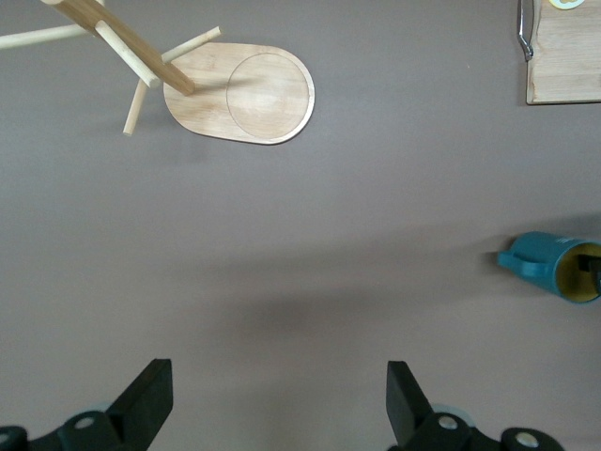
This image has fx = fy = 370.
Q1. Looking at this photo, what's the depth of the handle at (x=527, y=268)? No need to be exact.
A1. roughly 19 inches

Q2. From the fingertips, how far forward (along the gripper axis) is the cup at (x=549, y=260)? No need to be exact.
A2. roughly 11 inches

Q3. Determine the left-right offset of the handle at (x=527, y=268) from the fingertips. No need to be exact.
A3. right: 12 inches

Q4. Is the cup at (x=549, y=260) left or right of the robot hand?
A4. right

